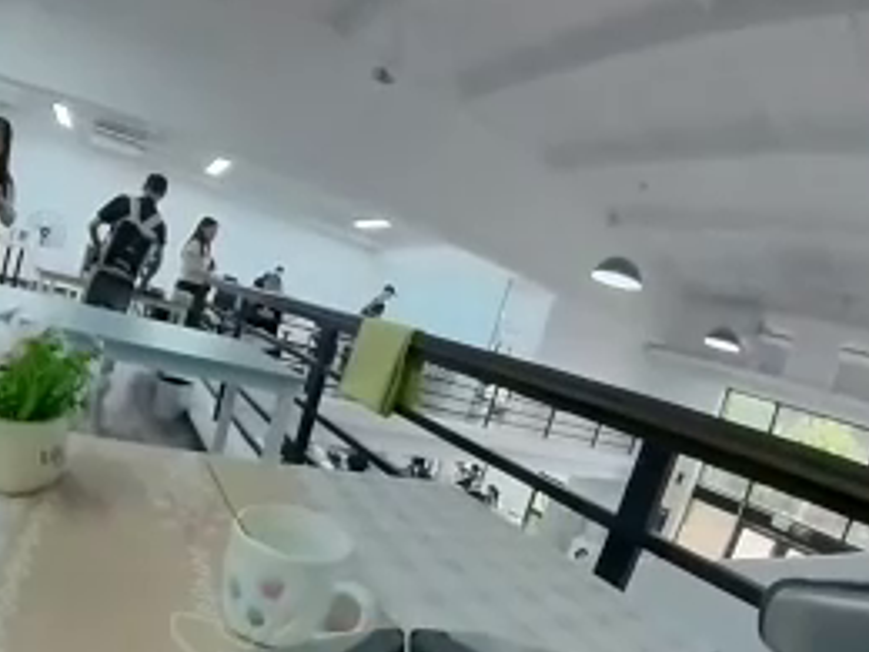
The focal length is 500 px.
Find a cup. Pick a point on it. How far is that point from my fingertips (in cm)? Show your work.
Where the fingertips would meet: at (420, 627), depth ≈ 11.0 cm
Cup: at (285, 566), depth ≈ 25.7 cm
Forward = object depth − fingertip depth = 25.7 − 11.0 = 14.7 cm
Right of the fingertips ≈ -6.1 cm
Down from the fingertips ≈ 3.8 cm
Straight-line distance = √(forward² + right² + down²) = √(14.7² + (-6.1)² + 3.8²) = 16.4 cm
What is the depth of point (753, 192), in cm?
277.0
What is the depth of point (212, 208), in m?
3.76
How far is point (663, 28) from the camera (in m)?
1.97
